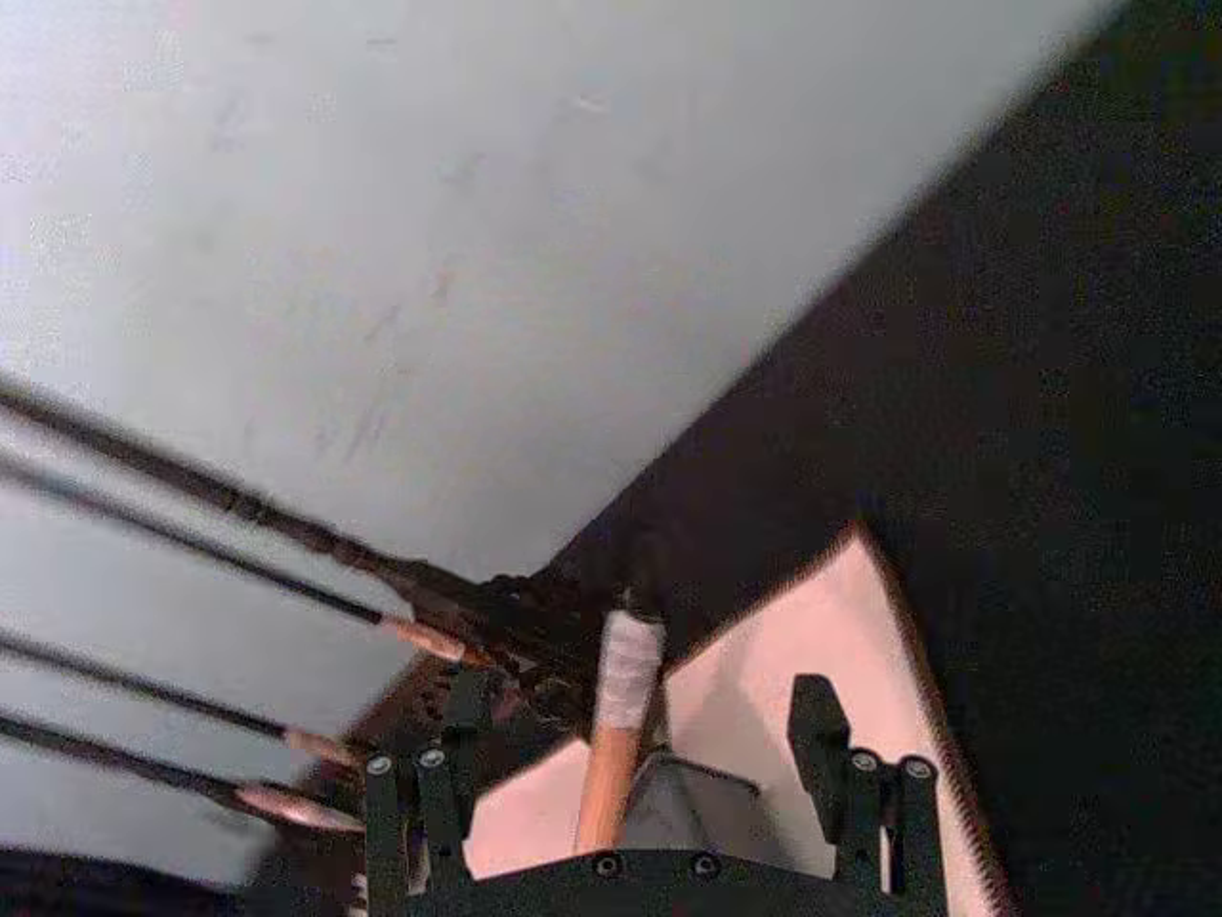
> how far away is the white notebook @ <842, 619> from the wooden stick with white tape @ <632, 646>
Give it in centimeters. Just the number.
11.9
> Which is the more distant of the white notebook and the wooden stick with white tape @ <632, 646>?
white notebook
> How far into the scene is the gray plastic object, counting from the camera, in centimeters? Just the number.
25.0
